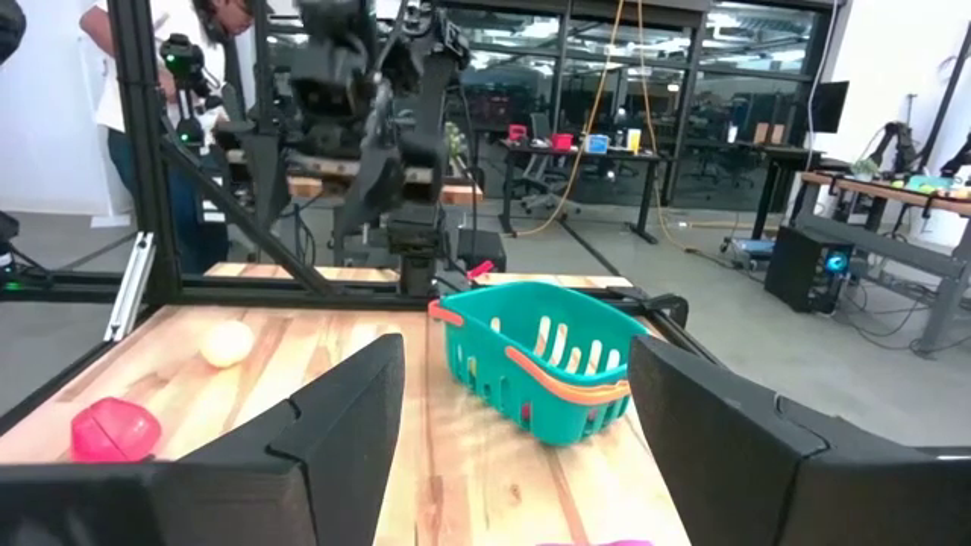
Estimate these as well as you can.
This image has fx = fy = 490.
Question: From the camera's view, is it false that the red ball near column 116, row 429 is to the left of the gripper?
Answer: no

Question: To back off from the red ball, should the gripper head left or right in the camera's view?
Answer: right

